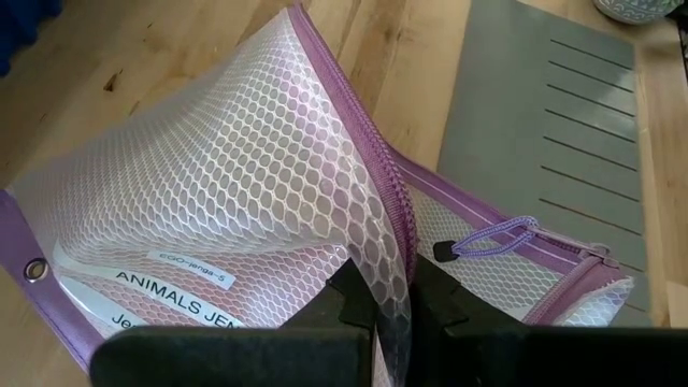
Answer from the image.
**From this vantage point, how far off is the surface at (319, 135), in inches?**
3.9in

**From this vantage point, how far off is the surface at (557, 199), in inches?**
11.6in

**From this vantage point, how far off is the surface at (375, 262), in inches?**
3.4in

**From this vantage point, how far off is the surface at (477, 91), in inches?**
12.8in

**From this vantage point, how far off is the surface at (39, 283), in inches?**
7.6in

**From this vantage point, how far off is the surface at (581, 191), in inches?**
11.9in

